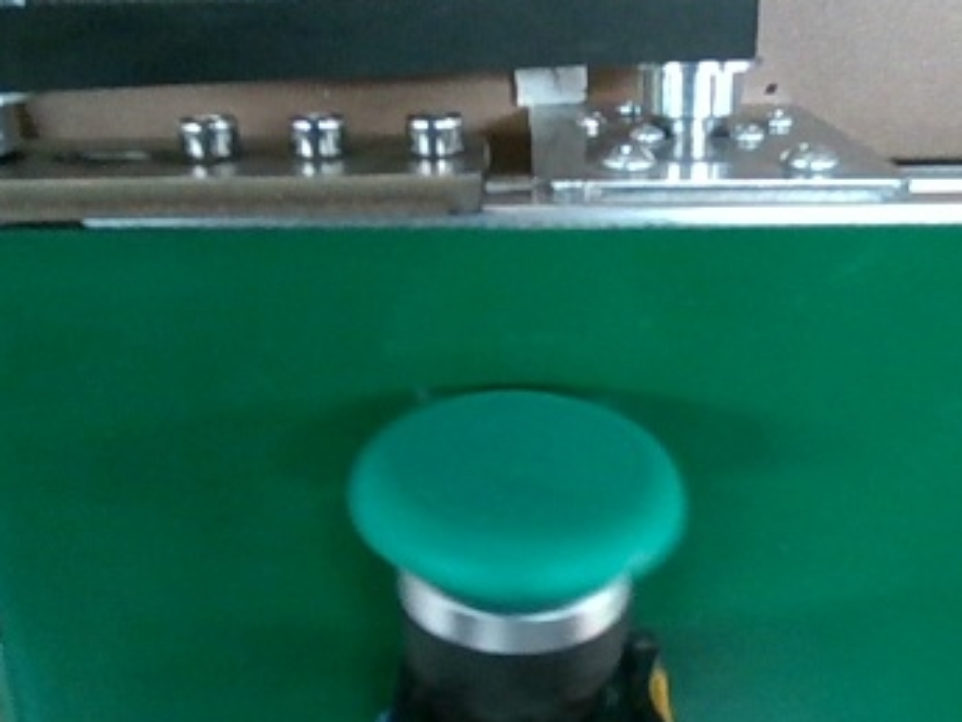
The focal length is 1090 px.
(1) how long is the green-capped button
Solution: 41mm
